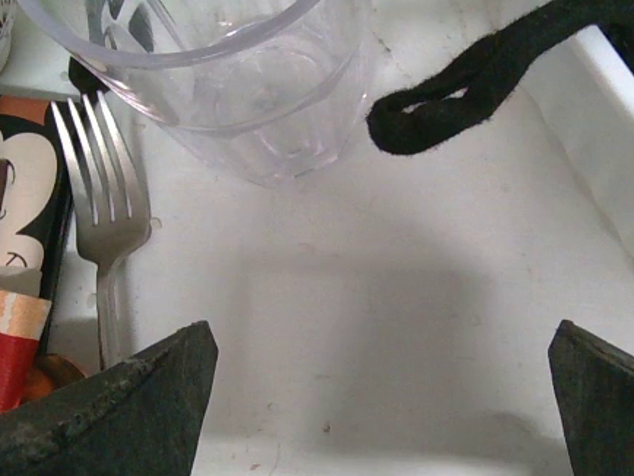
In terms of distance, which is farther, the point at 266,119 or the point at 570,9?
the point at 266,119

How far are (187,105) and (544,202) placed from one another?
0.116 m

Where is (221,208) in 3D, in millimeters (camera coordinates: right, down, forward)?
(-33, -10, 202)

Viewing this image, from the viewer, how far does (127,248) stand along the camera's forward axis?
0.659ft

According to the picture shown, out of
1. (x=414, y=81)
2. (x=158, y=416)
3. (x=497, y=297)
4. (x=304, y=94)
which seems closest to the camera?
(x=158, y=416)

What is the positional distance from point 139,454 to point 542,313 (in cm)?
12.6

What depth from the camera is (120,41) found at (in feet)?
0.573

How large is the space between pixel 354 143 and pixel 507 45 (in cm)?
9.0

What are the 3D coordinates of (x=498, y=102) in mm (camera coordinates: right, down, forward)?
(36, -27, 114)

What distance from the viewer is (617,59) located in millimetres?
126

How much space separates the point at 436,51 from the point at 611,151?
8.3 cm

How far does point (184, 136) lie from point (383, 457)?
112 mm

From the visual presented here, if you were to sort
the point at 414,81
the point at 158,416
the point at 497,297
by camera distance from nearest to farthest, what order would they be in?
the point at 158,416, the point at 497,297, the point at 414,81

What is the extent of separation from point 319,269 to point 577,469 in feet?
0.327

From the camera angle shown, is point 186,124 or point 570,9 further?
point 186,124

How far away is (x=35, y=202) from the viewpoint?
19.9 cm

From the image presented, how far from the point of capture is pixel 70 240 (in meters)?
0.206

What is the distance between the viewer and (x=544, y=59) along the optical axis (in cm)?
15.8

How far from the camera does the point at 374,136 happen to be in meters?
0.119

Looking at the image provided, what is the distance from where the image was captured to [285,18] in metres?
0.117

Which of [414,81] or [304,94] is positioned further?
[414,81]

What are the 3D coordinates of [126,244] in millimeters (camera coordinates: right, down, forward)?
(-66, 2, 201)

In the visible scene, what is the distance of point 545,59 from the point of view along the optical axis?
0.514 ft
